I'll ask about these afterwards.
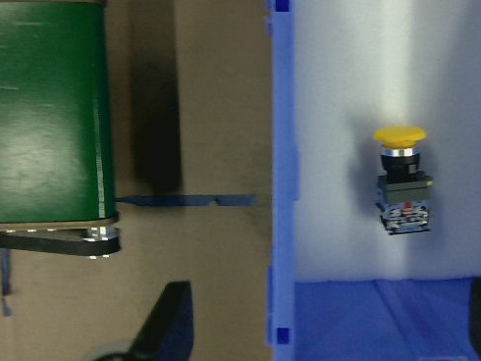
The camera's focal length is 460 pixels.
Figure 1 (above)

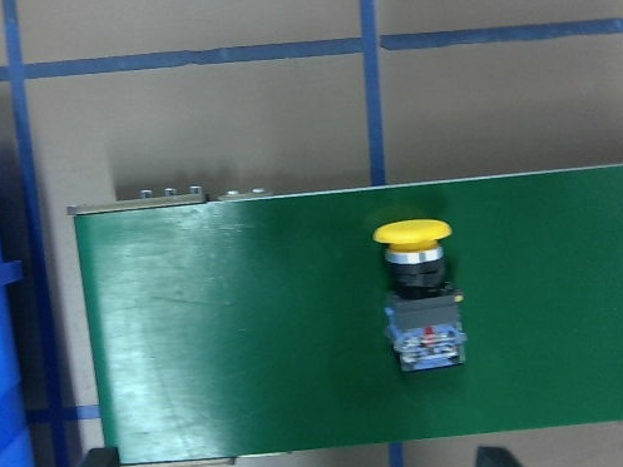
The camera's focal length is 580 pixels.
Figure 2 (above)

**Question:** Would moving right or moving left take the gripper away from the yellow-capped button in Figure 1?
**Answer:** left

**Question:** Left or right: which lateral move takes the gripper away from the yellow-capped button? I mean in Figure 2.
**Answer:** left

